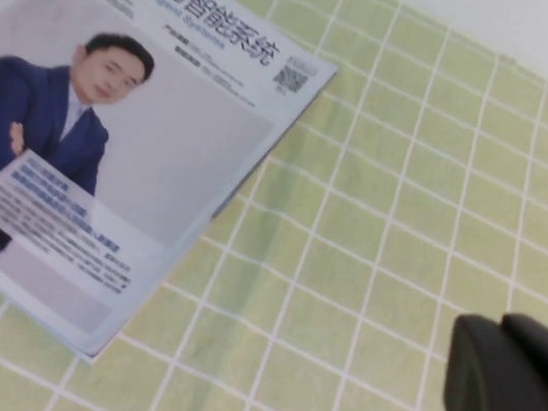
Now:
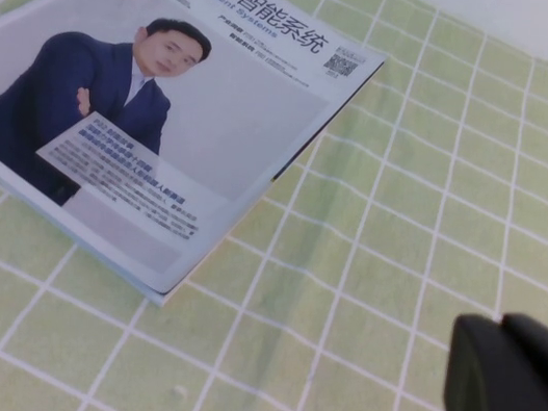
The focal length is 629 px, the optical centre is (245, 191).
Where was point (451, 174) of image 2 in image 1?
[398, 197]
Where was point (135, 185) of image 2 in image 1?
[69, 233]
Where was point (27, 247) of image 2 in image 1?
out of view
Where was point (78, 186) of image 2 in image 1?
[9, 238]
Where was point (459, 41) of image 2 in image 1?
[419, 40]
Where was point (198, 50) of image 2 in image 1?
[139, 69]
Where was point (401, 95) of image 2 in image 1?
[353, 108]
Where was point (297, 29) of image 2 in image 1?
[247, 37]
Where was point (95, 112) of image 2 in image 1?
[28, 150]
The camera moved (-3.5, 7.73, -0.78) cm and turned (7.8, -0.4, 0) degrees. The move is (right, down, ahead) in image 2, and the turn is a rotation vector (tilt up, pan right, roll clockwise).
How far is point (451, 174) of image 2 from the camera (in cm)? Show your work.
Match in image 1: (398, 197)
Lens distortion: small
Without the rotation = (398, 197) rotated by (-7.8, 0.4, 0) degrees = (404, 283)
Disparity in y = 283 - 174 = 109 px
Pixels from centre = 283 - 191 = 92 px
Depth = (focal length * move down - pixels from centre * move ahead) / disparity = (629 * 7.73 - 92 * (-0.78)) / 109 = (4862.17 - (-71.76)) / 109 = 4933.93 / 109 = 45.3 cm
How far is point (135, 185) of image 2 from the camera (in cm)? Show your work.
Match in image 1: (69, 233)
Lens distortion: small
Without the rotation = (69, 233) rotated by (-7.8, 0.4, 0) degrees = (71, 320)
Disparity in y = 320 - 185 = 135 px
Pixels from centre = 320 - 191 = 129 px
Depth = (focal length * move down - pixels from centre * move ahead) / disparity = (629 * 7.73 - 129 * (-0.78)) / 135 = (4862.17 - (-100.62)) / 135 = 4962.79 / 135 = 36.8 cm
